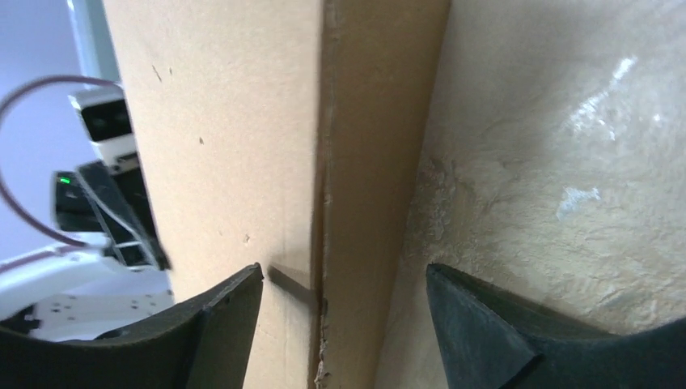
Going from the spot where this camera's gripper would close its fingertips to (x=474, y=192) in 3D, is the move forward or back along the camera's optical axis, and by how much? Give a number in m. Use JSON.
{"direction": "back", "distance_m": 0.023}

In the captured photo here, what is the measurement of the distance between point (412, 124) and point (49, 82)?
2.987ft

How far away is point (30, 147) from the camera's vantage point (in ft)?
2.437

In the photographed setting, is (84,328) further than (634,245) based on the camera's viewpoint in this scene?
Yes

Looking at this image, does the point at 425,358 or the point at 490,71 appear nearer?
the point at 490,71

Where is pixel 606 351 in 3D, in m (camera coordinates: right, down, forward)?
(0.035, 0.020, 0.047)

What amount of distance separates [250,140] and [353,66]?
4.9 centimetres

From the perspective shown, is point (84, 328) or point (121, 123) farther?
point (84, 328)

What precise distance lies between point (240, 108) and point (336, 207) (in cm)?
5.0

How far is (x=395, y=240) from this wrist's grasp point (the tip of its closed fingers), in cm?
2.9

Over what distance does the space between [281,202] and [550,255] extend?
0.086 m

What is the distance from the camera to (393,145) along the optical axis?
0.128 metres

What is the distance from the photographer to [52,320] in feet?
1.654

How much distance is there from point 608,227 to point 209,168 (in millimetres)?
151

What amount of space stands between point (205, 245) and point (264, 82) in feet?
0.403

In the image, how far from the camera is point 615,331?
0.291ft

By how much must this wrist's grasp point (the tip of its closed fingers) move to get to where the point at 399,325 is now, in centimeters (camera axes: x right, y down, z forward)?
(2.8, 4.0, 3.8)

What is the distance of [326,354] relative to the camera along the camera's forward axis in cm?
14.6

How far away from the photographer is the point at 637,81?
0.253ft

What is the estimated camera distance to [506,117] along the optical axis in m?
0.109

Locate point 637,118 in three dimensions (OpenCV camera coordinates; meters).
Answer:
(0.065, -0.018, 0.078)

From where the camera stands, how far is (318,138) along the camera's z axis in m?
0.100

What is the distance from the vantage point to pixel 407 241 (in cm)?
16.9

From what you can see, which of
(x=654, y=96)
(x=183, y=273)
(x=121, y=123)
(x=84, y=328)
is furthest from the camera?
(x=84, y=328)

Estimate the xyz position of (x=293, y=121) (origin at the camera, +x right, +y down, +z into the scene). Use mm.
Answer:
(-17, -23, 104)

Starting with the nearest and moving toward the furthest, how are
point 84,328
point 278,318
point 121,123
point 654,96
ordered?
point 654,96 < point 278,318 < point 121,123 < point 84,328

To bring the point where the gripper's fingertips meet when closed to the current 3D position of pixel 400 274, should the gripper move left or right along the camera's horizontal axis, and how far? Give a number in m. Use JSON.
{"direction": "right", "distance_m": 0.028}
